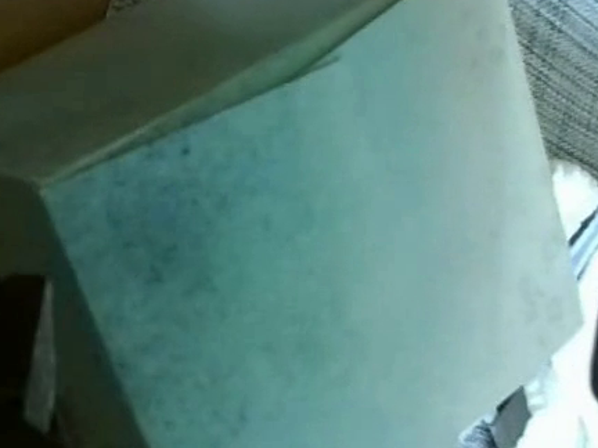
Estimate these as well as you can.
As far as I can tell, the surface at (75, 331) is eighteen centimetres from the camera.
As far as I can tell, the surface at (20, 353) is thirteen centimetres from the camera.
As far as I can tell, the surface at (93, 108) is twenty centimetres from the camera.
As far as I can tell, the surface at (140, 216) is eighteen centimetres from the camera.
As far as I can tell, the surface at (576, 127) is forty-seven centimetres from the camera.
As far as I can tell, the surface at (11, 147) is nineteen centimetres from the camera.
The distance from the camera to the surface at (411, 274) comes out to twenty-three centimetres.
